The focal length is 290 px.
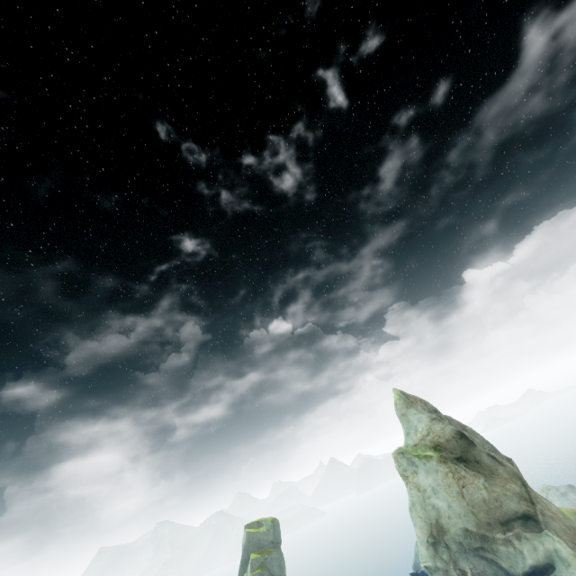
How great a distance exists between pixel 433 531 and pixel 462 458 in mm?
8009

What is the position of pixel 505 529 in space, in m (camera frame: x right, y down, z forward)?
(20.69, 23.01, 27.42)

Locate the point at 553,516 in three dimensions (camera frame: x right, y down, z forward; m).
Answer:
(25.25, 21.66, 27.34)

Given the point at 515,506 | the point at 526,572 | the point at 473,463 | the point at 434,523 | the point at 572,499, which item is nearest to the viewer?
the point at 526,572

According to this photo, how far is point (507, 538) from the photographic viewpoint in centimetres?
2689

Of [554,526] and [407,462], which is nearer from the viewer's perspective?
[554,526]

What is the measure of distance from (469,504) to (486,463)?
5.02m

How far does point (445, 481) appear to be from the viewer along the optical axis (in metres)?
31.1

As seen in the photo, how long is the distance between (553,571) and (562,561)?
1.27 m

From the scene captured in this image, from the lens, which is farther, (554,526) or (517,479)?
(517,479)

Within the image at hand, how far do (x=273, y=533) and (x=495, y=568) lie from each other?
1526 inches

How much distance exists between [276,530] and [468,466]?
131ft

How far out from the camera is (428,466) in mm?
32656

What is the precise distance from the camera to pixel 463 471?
102ft

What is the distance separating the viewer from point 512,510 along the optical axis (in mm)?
27906

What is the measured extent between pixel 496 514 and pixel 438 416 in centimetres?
1199

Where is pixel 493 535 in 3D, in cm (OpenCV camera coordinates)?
(1957, 2360, 2741)

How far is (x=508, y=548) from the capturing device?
1048 inches

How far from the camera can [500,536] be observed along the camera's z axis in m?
27.1

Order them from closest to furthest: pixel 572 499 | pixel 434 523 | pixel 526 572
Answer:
pixel 526 572, pixel 434 523, pixel 572 499

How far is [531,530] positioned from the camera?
88.0ft

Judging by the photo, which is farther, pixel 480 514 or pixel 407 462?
pixel 407 462

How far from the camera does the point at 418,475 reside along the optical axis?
33062mm
